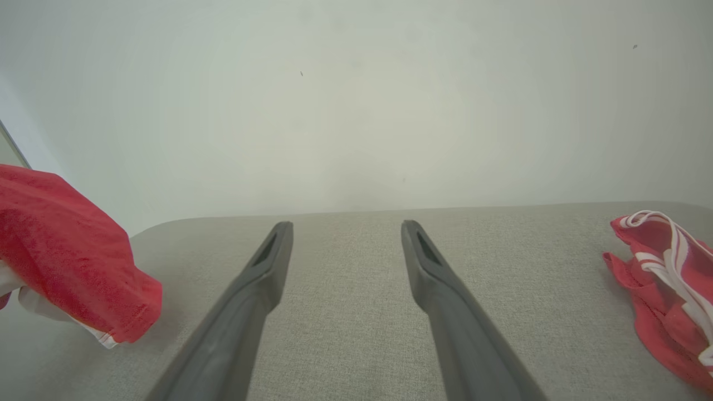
The camera depth at pixel 93,221 is 24 cm.
A straight line from pixel 93,221 to pixel 214,159 would be 47 cm long.
The real-world distance between pixel 475,175 and pixel 385,211 is approximately 21 cm.
The distance between the lens and pixel 475,175 is 53 cm.
The depth of pixel 385,211 is 46 cm.
Pixel 394,236 has a depth from the camera of 37 cm.
Looking through the camera, pixel 214,159 is about 68 cm away.
